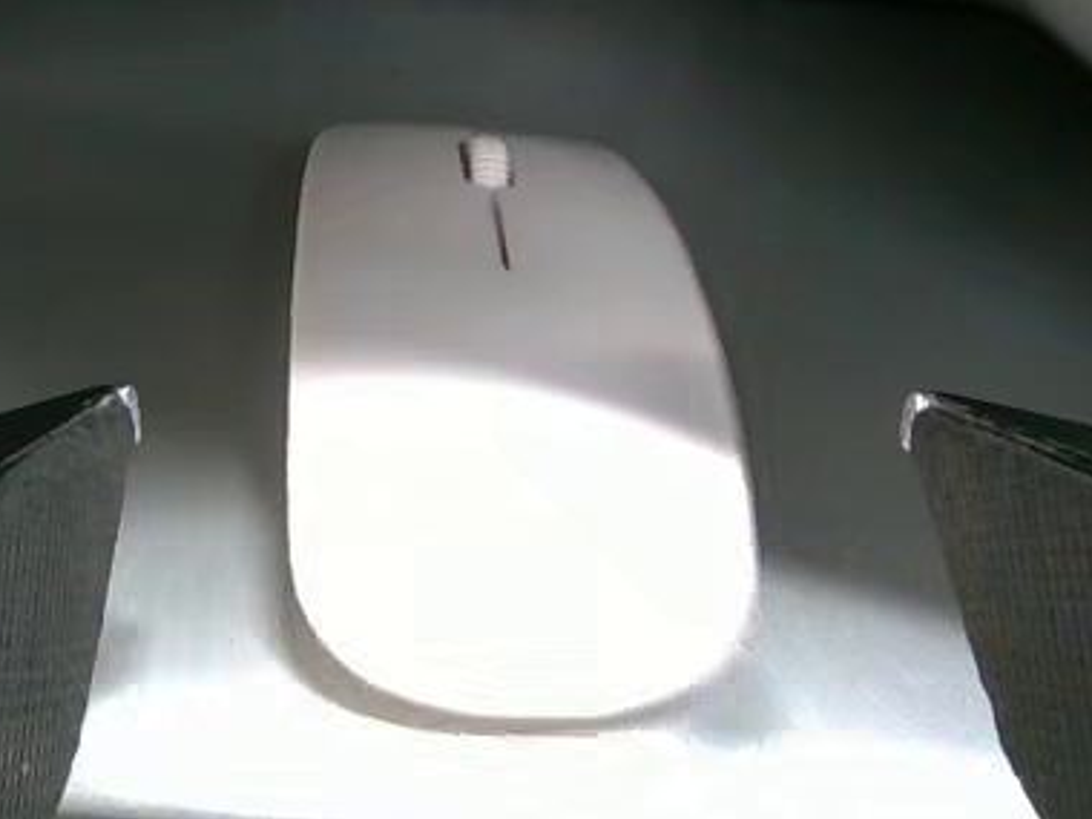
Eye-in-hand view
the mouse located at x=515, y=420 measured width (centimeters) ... 5.5
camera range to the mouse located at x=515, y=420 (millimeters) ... 135
